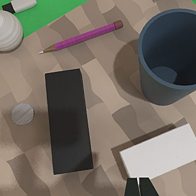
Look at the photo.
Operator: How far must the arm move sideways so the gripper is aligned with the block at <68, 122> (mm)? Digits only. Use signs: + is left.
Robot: 55
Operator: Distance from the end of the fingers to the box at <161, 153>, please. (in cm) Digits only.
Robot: 11.3
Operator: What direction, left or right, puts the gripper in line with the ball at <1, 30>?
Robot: left
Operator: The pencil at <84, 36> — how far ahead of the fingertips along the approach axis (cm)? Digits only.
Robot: 19.6
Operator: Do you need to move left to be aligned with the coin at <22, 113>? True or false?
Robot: true
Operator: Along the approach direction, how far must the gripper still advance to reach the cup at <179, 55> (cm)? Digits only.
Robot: 15.5
